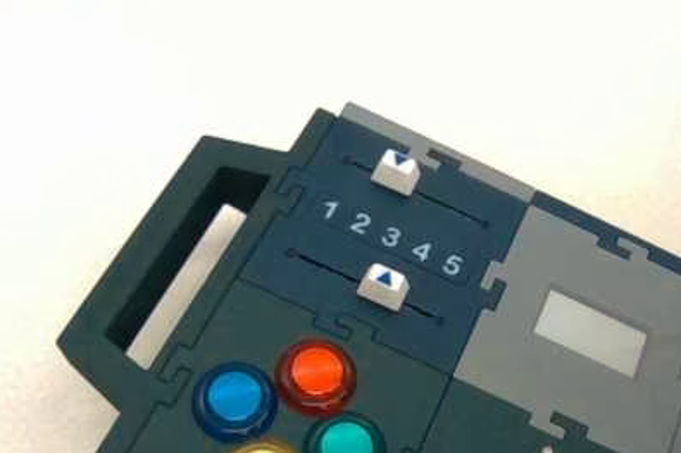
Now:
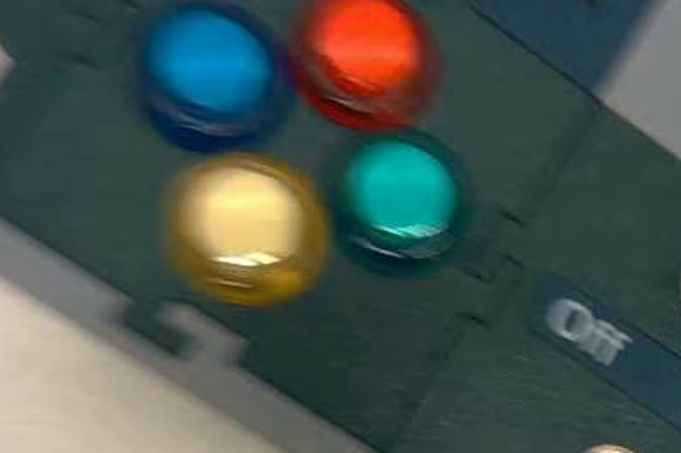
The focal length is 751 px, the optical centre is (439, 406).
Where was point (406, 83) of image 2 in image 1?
[339, 387]
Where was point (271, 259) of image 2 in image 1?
out of view
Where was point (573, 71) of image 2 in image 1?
[434, 362]
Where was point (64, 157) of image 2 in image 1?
out of view
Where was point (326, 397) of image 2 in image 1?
out of view
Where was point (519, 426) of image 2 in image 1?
out of view
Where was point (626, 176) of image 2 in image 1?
[474, 415]
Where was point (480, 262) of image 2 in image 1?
out of view
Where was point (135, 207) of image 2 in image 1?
out of view
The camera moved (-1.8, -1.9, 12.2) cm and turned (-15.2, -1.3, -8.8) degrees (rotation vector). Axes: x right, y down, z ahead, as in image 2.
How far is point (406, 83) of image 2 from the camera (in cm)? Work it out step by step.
In image 1: (339, 387)
Lens distortion: small
Without the rotation = (339, 387) rotated by (15.2, 1.3, 8.8) degrees = (372, 168)
Parallax in y = 168 - 83 = 85 px
Pixels from centre = 168 - 406 = -238 px
Depth = (focal length * move down - pixels from centre * move ahead) / parallax = (751 * (-1.9) - (-238) * 12.2) / 85 = (-1426.9 - (-2903.6)) / 85 = 1476.7 / 85 = 17.4 cm
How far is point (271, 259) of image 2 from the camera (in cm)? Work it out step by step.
In image 1: out of view, so can't triangulate
Estimated depth ~ 15.5 cm
